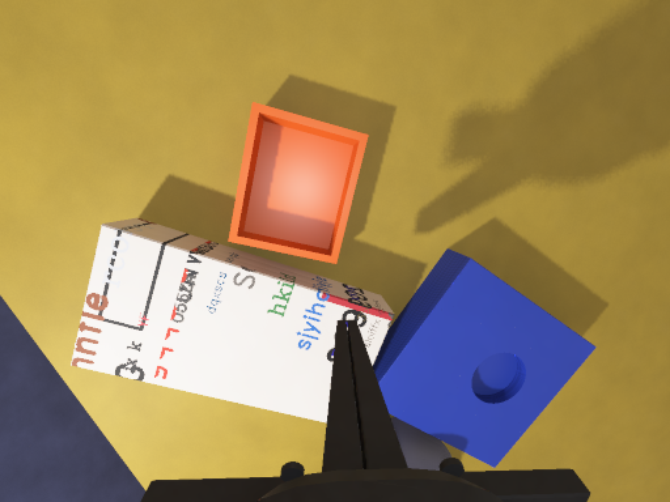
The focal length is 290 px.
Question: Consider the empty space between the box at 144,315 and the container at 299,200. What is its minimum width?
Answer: 9 millimeters

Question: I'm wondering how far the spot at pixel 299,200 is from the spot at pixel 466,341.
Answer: 138 millimeters

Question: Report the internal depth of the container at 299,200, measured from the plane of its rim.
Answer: 19 millimeters

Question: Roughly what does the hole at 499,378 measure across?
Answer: 38 millimeters

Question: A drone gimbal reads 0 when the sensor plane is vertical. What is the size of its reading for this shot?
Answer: 76°

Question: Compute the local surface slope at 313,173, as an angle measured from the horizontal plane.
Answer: 0°

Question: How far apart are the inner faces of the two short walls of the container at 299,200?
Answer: 66 millimeters

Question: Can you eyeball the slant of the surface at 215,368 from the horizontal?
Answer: 0°

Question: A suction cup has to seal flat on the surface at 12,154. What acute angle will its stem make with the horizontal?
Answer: 90°

